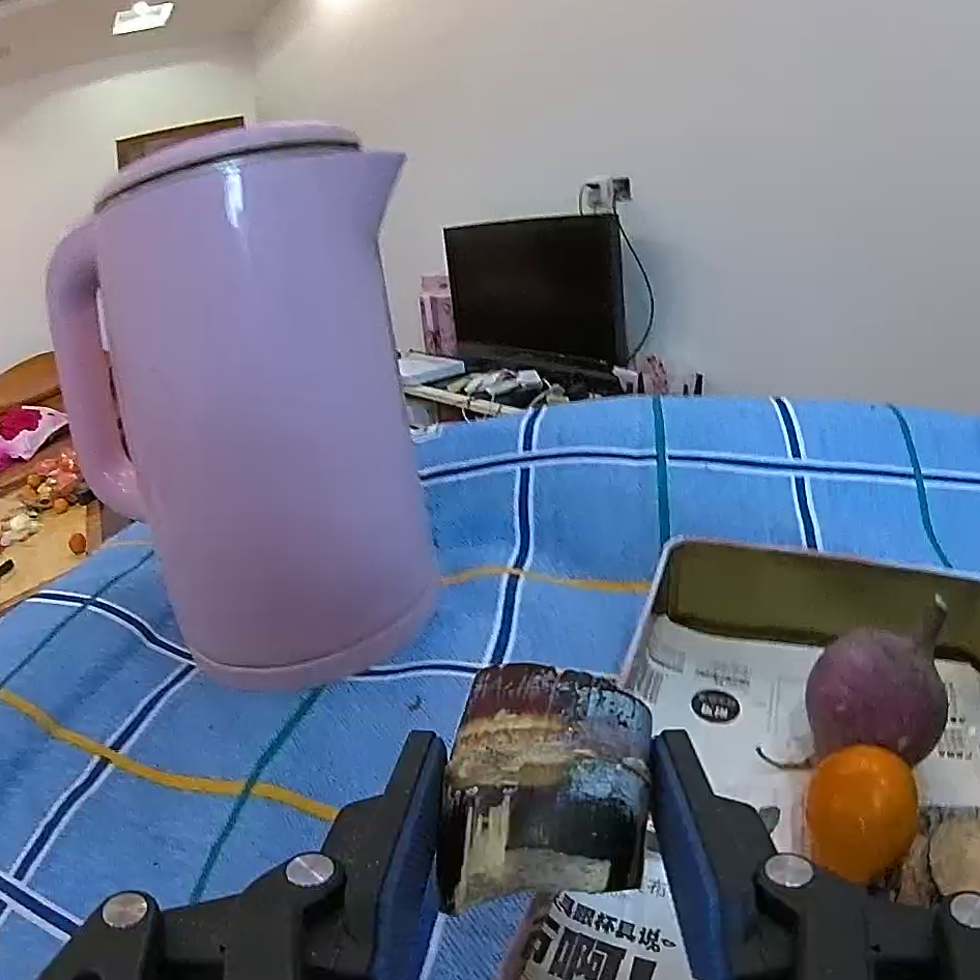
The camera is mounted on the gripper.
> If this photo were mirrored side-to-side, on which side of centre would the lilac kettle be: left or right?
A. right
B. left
A
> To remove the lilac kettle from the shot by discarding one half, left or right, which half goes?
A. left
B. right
A
